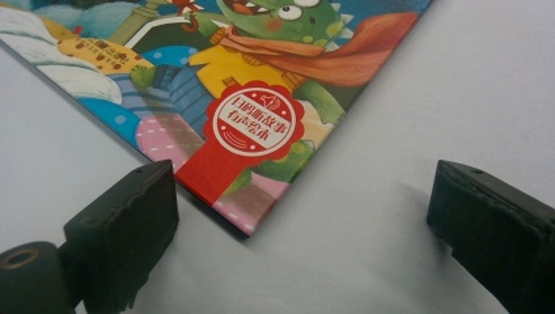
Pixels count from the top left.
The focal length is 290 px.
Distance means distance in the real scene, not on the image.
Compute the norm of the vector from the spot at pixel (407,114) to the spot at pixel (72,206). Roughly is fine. Measured point to point, the spot at pixel (407,114) and the spot at pixel (72,206) are 13 cm apart.
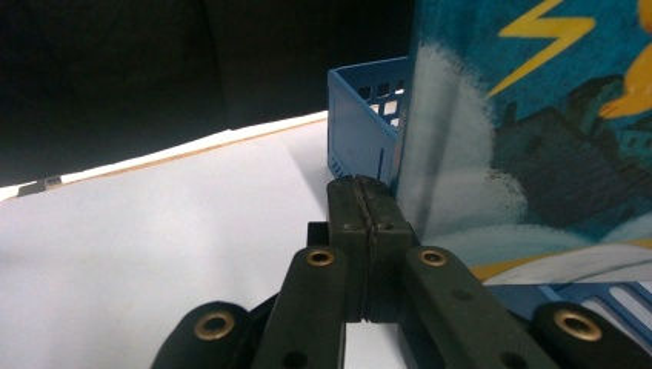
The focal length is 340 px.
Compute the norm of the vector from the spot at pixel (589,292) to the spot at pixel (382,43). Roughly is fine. Measured point to point, the spot at pixel (589,292) and the spot at pixel (382,43) are 108 cm apart.
